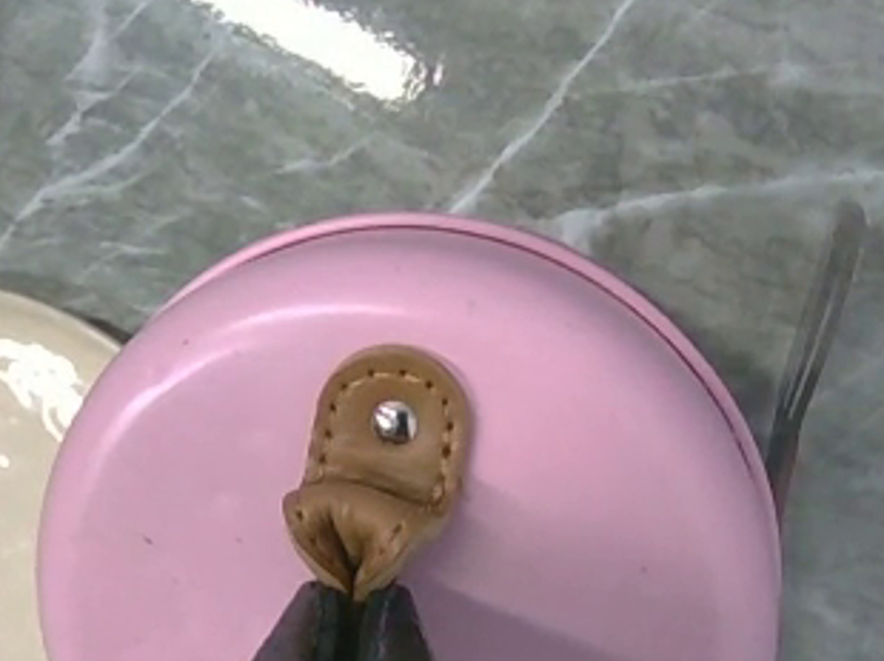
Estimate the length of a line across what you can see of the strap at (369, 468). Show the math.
Real span ~ 2.0 cm
Edges: (308, 447), (453, 498)
Span in the image = sqrt((453 - 308)**2 + (498 - 447)**2) = 154 px
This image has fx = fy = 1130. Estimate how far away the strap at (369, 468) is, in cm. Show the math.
Depth = focal length * real span / span in the image = 1130 * 2.0 / 154 = 14.7 cm
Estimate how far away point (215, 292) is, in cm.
15.3
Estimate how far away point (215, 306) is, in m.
0.15
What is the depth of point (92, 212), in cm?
32.1
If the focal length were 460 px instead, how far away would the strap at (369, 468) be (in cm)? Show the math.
Depth = focal length * real span / span in the image = 460 * 2.0 / 154 = 6.0 cm
